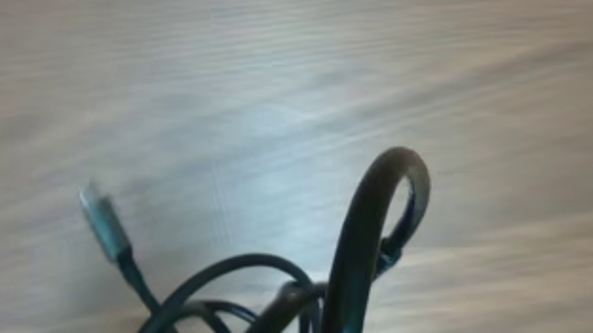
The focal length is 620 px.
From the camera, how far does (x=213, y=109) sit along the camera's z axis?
0.387 metres

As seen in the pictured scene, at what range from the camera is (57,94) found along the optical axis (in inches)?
14.78

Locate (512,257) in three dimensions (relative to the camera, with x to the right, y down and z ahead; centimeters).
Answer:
(14.4, 6.1, 39.9)

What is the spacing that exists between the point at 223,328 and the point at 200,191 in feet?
0.274

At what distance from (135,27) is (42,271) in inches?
6.06

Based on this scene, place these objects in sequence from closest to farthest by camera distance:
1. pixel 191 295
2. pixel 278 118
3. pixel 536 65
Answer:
1. pixel 191 295
2. pixel 278 118
3. pixel 536 65

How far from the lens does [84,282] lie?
362mm

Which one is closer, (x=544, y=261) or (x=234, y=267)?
(x=234, y=267)

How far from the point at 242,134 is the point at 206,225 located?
0.198ft

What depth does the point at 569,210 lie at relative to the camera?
409mm

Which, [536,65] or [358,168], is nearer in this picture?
[358,168]

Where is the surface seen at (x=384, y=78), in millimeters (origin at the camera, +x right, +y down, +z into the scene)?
(58, -56, 404)

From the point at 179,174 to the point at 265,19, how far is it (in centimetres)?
11.1

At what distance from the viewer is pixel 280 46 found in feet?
1.306

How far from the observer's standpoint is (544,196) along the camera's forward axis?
0.408 meters

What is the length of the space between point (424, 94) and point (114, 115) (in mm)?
194

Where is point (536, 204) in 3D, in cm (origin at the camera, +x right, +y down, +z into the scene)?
(16.2, 2.6, 40.6)

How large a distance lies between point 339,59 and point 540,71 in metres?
0.141

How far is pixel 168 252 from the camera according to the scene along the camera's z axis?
1.215 feet

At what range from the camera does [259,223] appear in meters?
0.380

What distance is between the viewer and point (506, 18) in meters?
0.423

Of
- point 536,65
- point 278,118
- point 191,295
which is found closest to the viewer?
point 191,295
